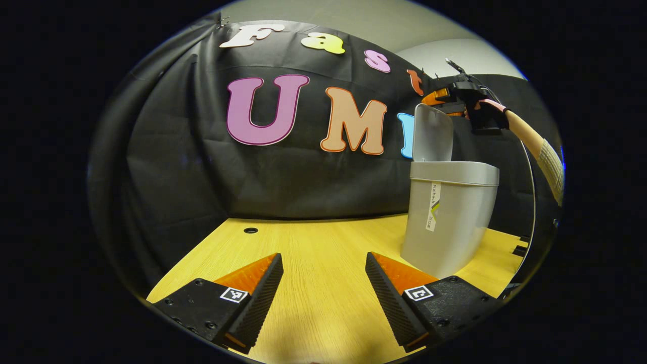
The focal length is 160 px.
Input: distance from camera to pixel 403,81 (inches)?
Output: Roughly 26.9 in.
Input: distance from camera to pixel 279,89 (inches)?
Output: Roughly 19.4 in.
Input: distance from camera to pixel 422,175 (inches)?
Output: Roughly 11.7 in.
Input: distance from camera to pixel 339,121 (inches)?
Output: Roughly 23.1 in.
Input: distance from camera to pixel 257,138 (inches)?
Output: Roughly 20.0 in.
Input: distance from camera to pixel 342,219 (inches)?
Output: Roughly 27.6 in.
